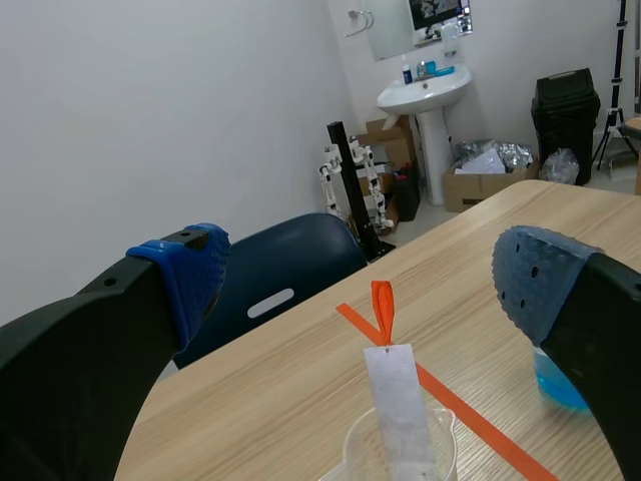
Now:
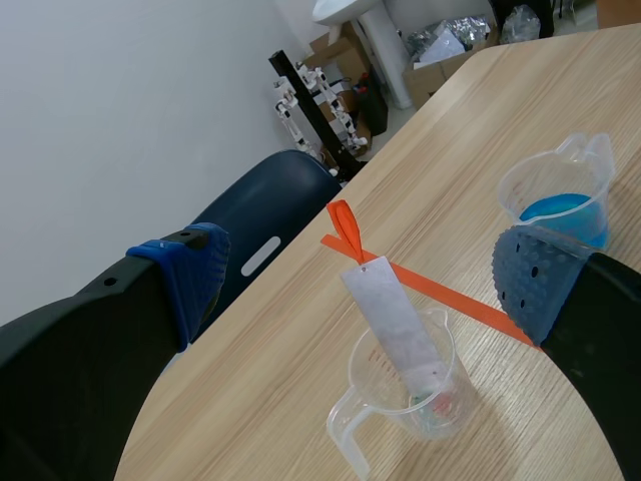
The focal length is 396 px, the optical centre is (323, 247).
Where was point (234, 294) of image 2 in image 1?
[235, 333]
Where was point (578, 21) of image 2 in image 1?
[614, 178]
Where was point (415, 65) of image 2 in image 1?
[456, 170]
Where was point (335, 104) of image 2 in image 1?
[373, 182]
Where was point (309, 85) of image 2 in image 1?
[356, 159]
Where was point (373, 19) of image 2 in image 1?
[429, 120]
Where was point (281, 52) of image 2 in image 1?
[340, 123]
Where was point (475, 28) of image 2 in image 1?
[519, 155]
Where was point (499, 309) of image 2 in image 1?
[499, 429]
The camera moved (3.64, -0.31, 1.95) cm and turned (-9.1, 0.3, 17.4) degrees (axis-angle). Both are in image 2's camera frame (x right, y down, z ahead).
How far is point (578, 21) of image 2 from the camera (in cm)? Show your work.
Match in image 1: (614, 178)
Lens distortion: small
Without the rotation = (614, 178) rotated by (9.1, -0.3, -17.4) degrees = (583, 22)
Disparity in x = 583 − 578 = 5 px, too small to triangulate
Depth by eye ≈ 199.4 cm
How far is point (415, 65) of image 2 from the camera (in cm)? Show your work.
Match in image 1: (456, 170)
Lens distortion: small
Without the rotation = (456, 170) rotated by (9.1, -0.3, -17.4) degrees = (420, 64)
Disparity in x = 420 − 415 = 5 px, too small to triangulate
Depth by eye ≈ 220.8 cm
